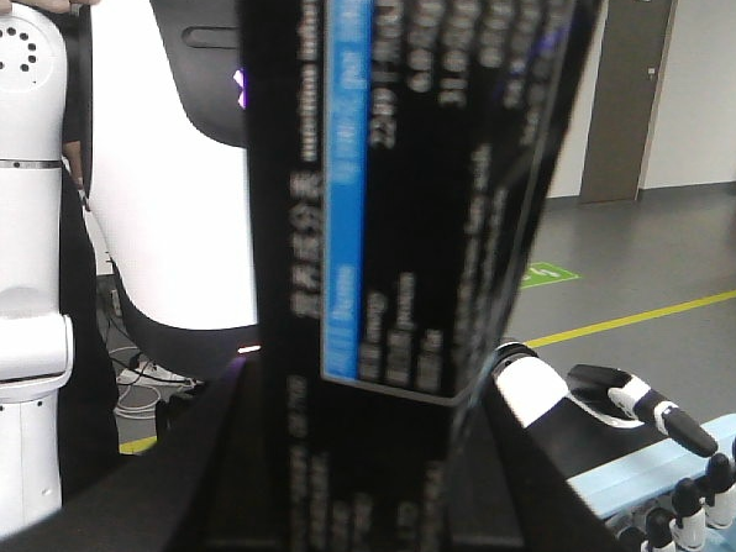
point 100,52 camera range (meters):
0.56
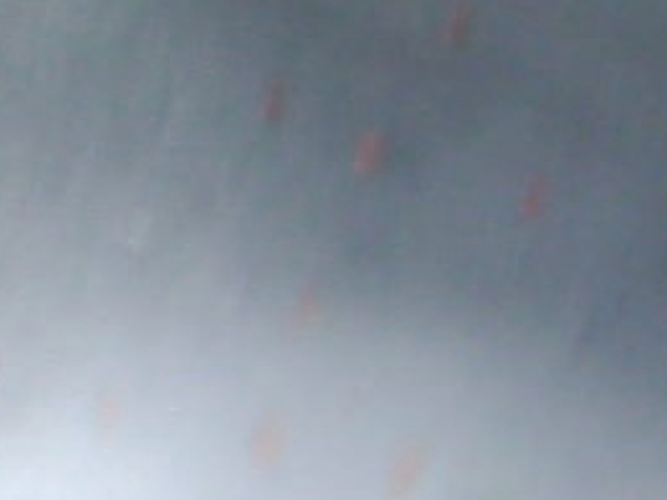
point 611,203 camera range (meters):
0.55
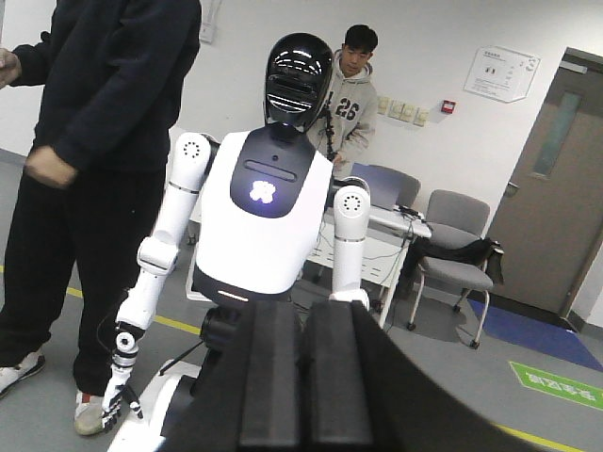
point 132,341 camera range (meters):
1.25
